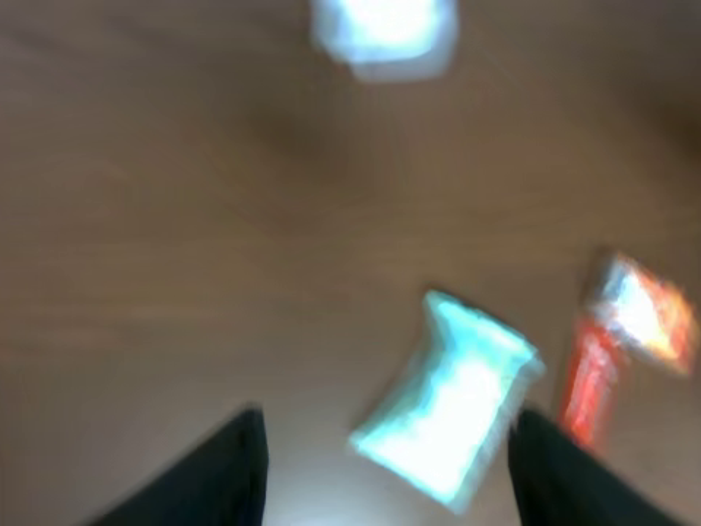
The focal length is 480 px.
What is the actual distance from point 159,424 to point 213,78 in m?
0.271

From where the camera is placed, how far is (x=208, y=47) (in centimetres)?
40.2

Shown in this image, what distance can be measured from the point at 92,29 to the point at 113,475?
33.8 cm

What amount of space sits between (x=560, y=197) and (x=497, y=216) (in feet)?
0.219

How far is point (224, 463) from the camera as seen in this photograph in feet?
0.240

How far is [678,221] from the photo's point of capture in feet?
1.416

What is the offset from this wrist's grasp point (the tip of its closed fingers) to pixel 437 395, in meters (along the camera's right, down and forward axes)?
(0.056, 0.061, 0.241)

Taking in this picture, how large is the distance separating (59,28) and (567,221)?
450 mm

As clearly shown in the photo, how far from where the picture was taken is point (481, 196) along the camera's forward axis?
0.409m

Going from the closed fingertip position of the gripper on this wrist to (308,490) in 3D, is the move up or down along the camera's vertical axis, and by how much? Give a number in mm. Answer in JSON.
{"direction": "down", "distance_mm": 131}

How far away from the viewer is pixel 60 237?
35.7 cm

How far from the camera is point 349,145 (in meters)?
0.402

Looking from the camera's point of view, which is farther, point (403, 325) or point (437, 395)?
point (403, 325)

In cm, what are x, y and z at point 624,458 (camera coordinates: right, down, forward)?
(23.1, 16.5, 38.1)

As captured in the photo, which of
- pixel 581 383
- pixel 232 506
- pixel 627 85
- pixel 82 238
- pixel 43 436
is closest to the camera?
pixel 232 506

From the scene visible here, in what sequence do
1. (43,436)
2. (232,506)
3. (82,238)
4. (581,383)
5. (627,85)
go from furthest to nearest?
(627,85) → (581,383) → (82,238) → (43,436) → (232,506)

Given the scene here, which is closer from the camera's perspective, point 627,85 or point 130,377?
point 130,377

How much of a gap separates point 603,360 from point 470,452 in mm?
150

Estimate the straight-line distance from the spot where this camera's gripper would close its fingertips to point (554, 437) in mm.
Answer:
34

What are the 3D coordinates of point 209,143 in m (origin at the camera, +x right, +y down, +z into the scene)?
(-0.111, -0.095, 0.386)

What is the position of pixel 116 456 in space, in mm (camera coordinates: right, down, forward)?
(-159, 132, 335)

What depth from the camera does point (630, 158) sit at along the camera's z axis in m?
0.438

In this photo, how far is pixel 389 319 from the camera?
377 millimetres

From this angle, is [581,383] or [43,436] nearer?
[43,436]

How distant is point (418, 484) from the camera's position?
0.355 m

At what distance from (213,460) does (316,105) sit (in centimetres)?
37.1

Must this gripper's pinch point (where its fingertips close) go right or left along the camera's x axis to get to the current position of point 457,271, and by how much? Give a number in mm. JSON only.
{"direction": "right", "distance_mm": 84}
